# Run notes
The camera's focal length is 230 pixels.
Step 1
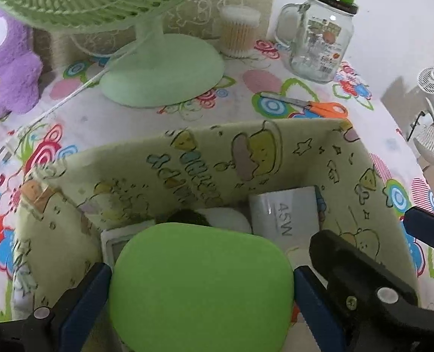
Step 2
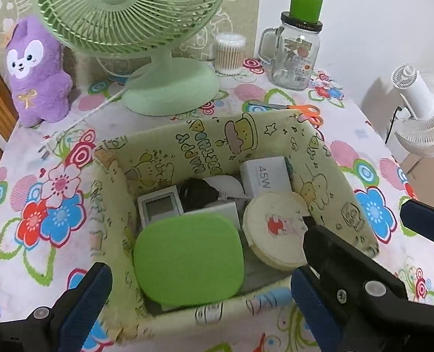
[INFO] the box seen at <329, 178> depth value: 181 mm
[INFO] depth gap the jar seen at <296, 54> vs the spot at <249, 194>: 111 mm
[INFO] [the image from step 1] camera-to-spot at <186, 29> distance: 343 mm
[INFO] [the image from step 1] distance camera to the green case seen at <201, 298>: 95 mm
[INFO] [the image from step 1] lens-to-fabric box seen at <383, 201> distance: 105 mm
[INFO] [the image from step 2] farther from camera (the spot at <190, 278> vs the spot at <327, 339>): the spot at <190, 278>
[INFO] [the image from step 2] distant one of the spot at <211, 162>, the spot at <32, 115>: the spot at <32, 115>
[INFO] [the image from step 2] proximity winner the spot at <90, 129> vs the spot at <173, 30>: the spot at <173, 30>
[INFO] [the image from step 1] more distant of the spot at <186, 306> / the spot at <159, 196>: the spot at <159, 196>
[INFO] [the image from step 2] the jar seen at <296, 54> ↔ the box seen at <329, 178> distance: 268 mm
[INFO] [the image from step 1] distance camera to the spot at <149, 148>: 110 mm
